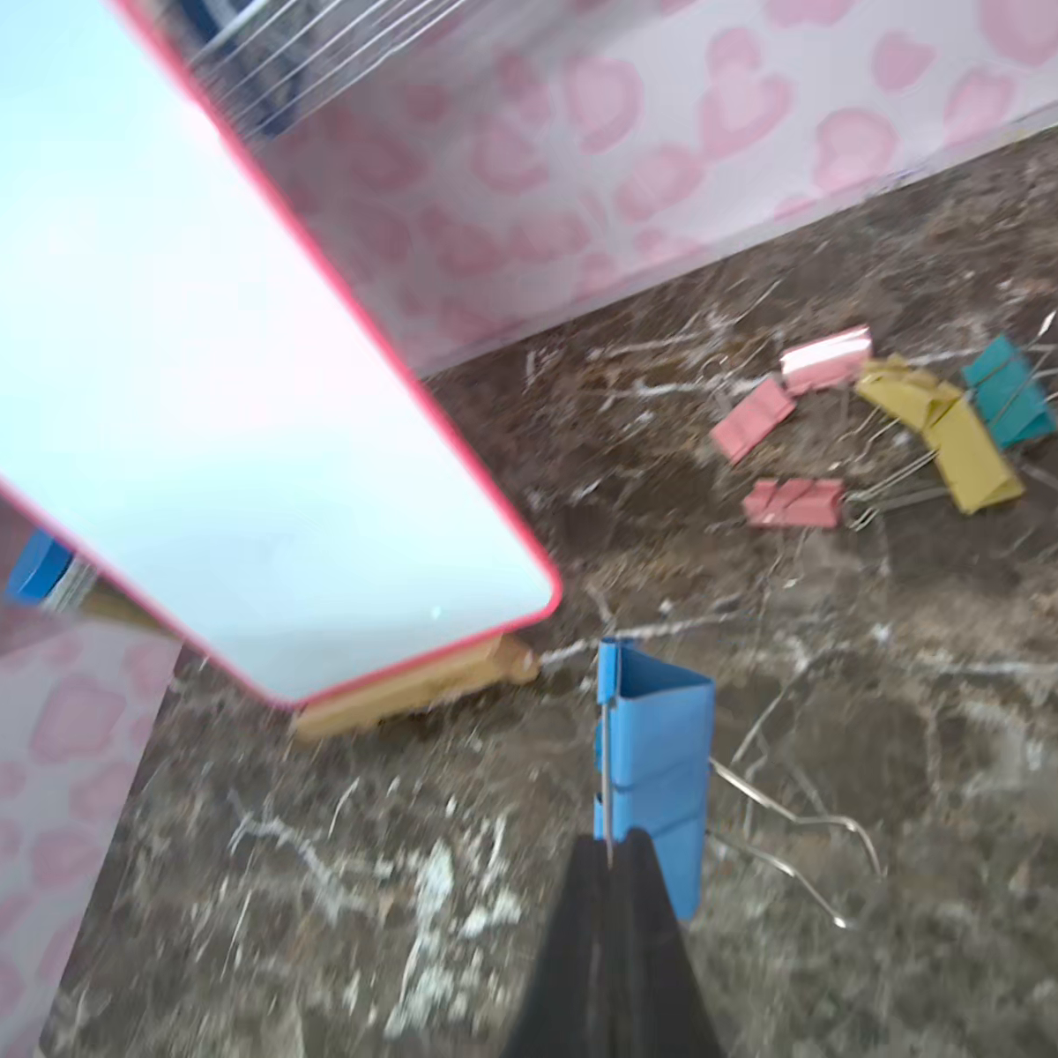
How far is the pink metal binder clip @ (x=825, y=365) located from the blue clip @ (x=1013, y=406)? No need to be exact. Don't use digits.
ten centimetres

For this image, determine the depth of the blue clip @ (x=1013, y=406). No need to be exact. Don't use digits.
thirty centimetres

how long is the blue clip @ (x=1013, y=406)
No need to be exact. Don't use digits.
five centimetres

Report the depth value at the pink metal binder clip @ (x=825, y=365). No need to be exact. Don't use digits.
thirty-seven centimetres

